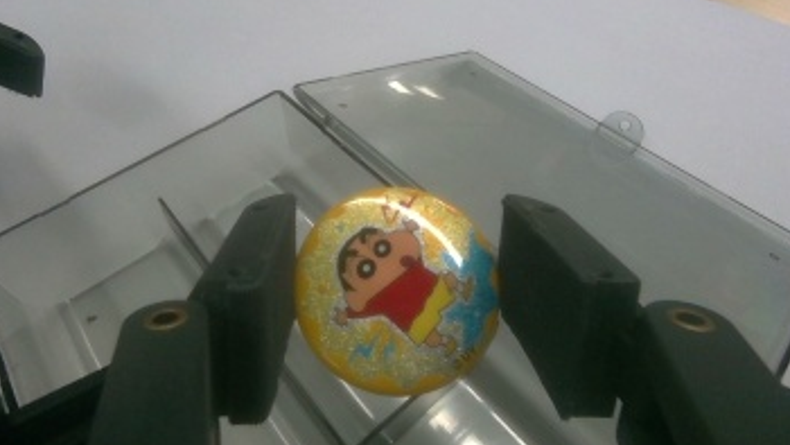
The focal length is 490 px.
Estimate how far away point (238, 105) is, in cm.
26.5
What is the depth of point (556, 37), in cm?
29.2
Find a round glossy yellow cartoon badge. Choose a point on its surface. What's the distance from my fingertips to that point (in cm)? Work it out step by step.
Where the fingertips would meet: at (394, 227), depth ≈ 11.2 cm
Round glossy yellow cartoon badge: at (398, 299), depth ≈ 8.6 cm
Forward = object depth - fingertip depth = 8.6 - 11.2 = -2.6 cm
Right of the fingertips ≈ -0.1 cm
Down from the fingertips ≈ 1.1 cm
Straight-line distance = √(forward² + right² + down²) = √((-2.6)² + (-0.1)² + 1.1²) = 2.8 cm
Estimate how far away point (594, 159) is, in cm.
22.8
